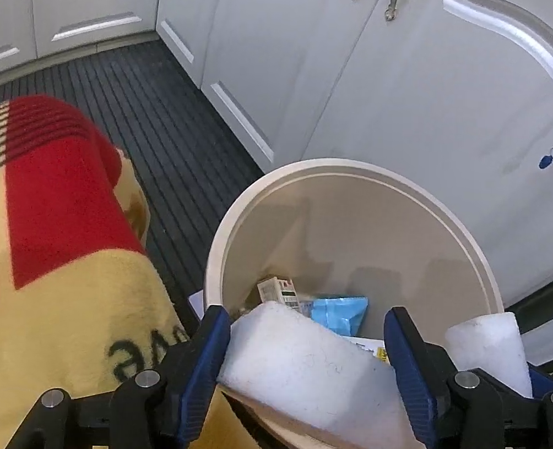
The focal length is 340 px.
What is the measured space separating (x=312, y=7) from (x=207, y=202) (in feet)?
1.563

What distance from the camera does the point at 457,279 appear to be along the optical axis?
307 millimetres

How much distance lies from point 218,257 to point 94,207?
9.5 cm

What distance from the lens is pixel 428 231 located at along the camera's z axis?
319 mm

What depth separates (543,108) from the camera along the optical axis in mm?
274

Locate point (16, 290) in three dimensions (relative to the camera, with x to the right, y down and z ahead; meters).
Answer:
(-0.113, 0.027, 0.113)

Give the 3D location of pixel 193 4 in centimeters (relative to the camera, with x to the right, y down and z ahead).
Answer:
(-24.2, -60.8, 77.8)

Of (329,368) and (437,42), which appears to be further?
(437,42)

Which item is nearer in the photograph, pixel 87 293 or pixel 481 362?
pixel 87 293

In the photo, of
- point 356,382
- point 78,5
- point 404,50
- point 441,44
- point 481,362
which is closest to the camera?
point 356,382

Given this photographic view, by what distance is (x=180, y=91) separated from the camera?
963mm

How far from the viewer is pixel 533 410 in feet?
0.194

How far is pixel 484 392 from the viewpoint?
0.210ft

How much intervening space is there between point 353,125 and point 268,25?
278mm

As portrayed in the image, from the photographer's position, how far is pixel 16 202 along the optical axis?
13.3cm

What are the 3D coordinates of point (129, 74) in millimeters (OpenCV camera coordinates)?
(-490, -493, 967)

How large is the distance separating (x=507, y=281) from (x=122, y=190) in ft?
1.595

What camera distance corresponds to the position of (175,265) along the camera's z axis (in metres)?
0.675

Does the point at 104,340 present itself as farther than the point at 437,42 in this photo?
No

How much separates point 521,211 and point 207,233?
600 mm

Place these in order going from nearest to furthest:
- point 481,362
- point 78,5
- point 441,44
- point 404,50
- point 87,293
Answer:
1. point 87,293
2. point 481,362
3. point 441,44
4. point 404,50
5. point 78,5

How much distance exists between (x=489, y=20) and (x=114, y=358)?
0.451 m

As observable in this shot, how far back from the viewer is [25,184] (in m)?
0.140
